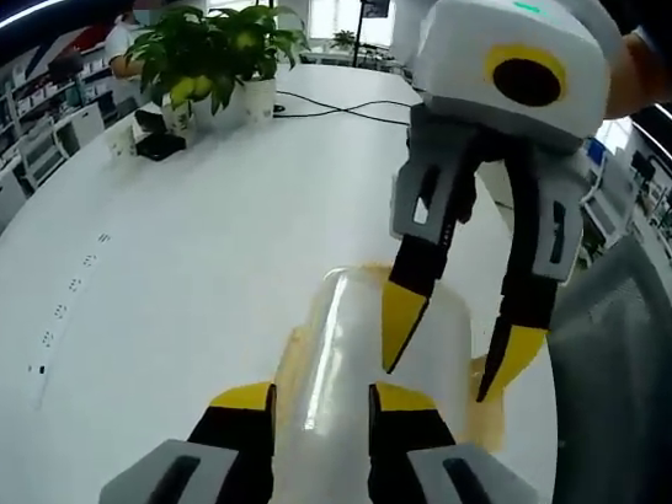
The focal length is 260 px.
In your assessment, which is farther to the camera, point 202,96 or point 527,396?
point 202,96

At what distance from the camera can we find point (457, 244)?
0.316 meters

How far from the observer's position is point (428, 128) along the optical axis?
0.104 meters

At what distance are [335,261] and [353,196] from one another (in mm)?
123

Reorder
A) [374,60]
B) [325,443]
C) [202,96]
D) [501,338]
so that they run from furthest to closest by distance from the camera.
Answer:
[374,60] > [202,96] > [325,443] > [501,338]

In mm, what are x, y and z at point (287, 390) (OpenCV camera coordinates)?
(-37, 108, 181)

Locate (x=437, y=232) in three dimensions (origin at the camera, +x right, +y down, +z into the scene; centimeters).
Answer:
(4.3, -0.8, 10.6)

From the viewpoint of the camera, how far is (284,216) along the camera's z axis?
31.5 centimetres

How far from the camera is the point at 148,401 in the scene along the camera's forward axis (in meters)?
0.150

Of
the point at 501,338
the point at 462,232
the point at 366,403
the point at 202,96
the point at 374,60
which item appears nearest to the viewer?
the point at 501,338

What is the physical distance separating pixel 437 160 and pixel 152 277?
0.287 meters

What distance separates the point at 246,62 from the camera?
15.62 inches

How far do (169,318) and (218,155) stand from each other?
324 millimetres

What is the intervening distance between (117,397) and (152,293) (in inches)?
4.64

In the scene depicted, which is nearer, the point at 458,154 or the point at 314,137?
the point at 458,154

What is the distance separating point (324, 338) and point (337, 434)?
0.275 feet

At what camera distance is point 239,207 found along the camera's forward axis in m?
0.321

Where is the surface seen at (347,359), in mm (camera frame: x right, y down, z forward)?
(10, 90, 205)

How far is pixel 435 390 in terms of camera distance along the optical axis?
190mm

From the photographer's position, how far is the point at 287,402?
17.4 cm

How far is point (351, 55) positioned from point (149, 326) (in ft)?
11.387

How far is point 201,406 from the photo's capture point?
0.160m

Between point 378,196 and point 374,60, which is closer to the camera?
point 378,196
